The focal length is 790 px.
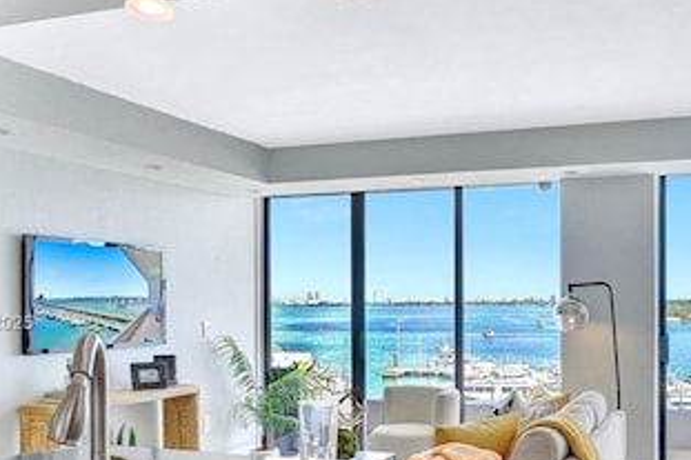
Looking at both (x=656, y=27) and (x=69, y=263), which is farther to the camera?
(x=69, y=263)

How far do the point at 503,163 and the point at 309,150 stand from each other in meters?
1.49

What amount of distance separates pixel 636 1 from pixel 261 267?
15.0 ft

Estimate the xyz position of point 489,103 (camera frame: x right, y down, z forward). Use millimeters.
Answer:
(861, -743, 4691)

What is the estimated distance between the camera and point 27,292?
481 centimetres

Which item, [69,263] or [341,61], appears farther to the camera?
[69,263]

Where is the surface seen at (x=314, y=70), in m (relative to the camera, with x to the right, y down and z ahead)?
(-0.14, -0.79, 4.12)

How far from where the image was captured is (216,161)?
18.4ft

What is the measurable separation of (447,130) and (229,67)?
5.97 ft

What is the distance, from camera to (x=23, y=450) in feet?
15.2

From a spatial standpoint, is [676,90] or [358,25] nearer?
[358,25]

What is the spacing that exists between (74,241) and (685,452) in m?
4.41

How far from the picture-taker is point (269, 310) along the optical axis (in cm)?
698

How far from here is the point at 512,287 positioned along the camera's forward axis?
20.0 feet

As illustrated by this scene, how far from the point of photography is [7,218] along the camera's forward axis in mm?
4800

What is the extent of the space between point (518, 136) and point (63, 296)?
10.1 ft

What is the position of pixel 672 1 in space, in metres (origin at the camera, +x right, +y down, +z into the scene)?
(1.26, -0.88, 3.01)

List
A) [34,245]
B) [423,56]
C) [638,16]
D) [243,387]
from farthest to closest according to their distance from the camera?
1. [243,387]
2. [34,245]
3. [423,56]
4. [638,16]

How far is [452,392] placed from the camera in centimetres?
553

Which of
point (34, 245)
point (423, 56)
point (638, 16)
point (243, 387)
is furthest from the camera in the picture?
point (243, 387)

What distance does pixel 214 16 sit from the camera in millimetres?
3382

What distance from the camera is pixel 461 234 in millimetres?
6308

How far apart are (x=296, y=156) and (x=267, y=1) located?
2.93 meters
